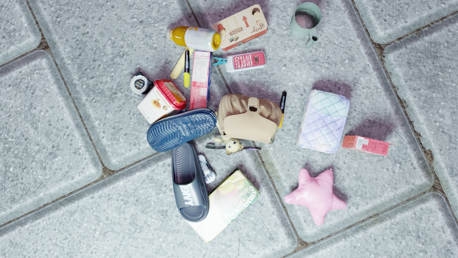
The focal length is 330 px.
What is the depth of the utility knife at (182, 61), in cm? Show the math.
Edge pixels: (190, 48), (172, 79)
True size across the view ~ 12.0 cm
Size in the image = sqrt((190 - 172)**2 + (79 - 48)**2) = 36 px
Depth = focal length * true size / size in the image = 330 * 12.0 / 36 = 110.0 cm
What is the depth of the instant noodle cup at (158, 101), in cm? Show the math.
Edge pixels: (142, 115), (177, 88)
True size across the view ~ 14.4 cm
Size in the image = sqrt((177 - 142)**2 + (115 - 88)**2) = 44 px
Depth = focal length * true size / size in the image = 330 * 14.4 / 44 = 108.0 cm
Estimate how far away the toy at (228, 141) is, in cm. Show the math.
Edge pixels: (217, 124), (237, 152)
True size across the view ~ 11.1 cm
Size in the image = sqrt((237 - 217)**2 + (152 - 124)**2) = 34 px
Depth = focal length * true size / size in the image = 330 * 11.1 / 34 = 107.7 cm
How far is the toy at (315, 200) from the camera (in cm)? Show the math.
Edge pixels: (298, 174), (345, 208)
True size across the view ~ 18.8 cm
Size in the image = sqrt((345 - 298)**2 + (208 - 174)**2) = 58 px
Depth = focal length * true size / size in the image = 330 * 18.8 / 58 = 107.0 cm
